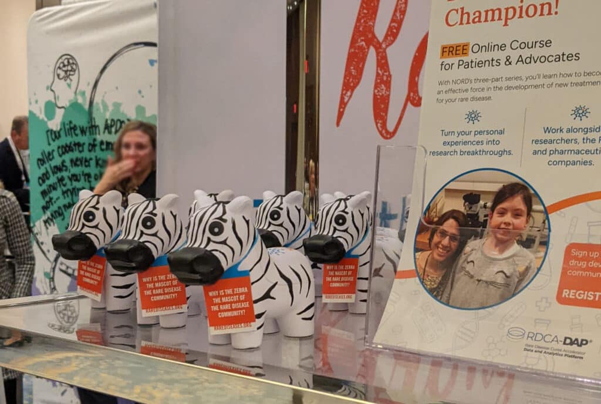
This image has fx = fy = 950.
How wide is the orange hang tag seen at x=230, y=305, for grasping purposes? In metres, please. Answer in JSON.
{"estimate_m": 0.028}

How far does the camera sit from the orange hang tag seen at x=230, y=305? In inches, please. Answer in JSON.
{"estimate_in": 22.3}

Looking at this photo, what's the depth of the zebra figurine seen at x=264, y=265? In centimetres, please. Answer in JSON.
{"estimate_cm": 58.9}

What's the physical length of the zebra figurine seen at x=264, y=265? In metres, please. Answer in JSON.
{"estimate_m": 0.102}

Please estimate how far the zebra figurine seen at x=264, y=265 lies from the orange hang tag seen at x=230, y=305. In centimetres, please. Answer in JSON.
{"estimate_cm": 3.6}

